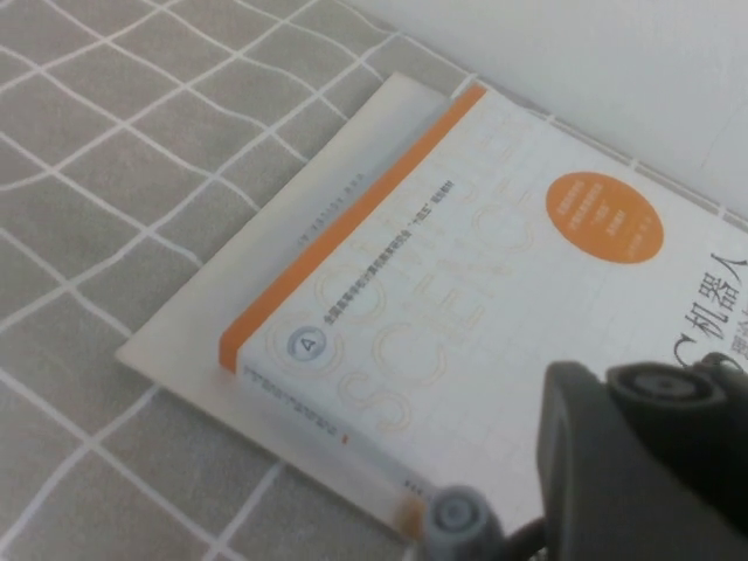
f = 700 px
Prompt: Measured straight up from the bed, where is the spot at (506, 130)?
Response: 2.0cm

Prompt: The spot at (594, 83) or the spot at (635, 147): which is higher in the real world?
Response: the spot at (594, 83)

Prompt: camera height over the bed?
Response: 21.2cm

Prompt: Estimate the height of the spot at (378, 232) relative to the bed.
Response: 2.0cm

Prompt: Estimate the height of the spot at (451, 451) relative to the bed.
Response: 1.9cm

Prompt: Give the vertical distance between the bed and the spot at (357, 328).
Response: 2.0cm

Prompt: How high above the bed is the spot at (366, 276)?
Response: 2.0cm

